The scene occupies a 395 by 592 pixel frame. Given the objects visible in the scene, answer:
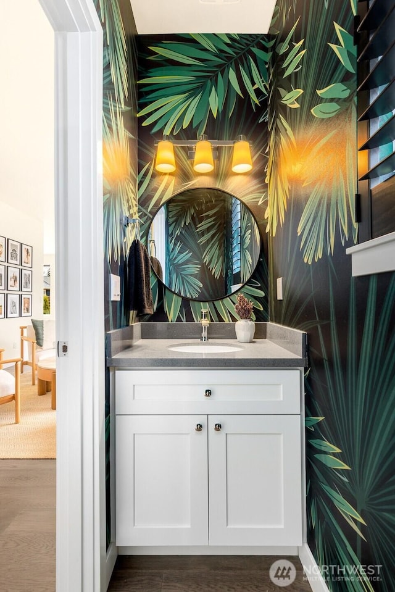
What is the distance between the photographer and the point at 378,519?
848 mm

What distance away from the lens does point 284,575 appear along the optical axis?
1.38 meters

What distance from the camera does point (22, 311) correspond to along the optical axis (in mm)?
5703

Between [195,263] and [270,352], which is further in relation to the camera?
[195,263]

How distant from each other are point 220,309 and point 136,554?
4.16 feet

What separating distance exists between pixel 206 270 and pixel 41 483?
5.51ft

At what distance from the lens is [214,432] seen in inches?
54.9

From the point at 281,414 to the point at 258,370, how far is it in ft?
0.66

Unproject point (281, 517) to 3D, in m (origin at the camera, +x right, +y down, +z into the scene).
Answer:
(0.34, 0.89, 1.38)

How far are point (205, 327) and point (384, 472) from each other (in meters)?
1.26

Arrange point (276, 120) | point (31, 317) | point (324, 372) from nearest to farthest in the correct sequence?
point (324, 372) → point (276, 120) → point (31, 317)

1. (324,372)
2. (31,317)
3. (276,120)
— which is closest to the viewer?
(324,372)

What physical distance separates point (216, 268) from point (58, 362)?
115 centimetres

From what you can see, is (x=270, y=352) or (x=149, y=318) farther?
(x=149, y=318)

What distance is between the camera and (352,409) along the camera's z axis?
3.24 ft

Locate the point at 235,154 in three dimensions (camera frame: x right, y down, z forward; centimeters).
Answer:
(23, -85, 207)

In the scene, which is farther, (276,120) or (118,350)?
(276,120)

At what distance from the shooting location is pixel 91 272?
1229 mm

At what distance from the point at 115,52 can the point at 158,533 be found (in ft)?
6.83

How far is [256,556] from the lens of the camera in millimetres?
1491

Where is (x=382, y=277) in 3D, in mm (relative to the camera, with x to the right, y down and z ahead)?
(439, -44, 813)

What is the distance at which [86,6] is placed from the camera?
45.6 inches

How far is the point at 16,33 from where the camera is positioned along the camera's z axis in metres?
1.97
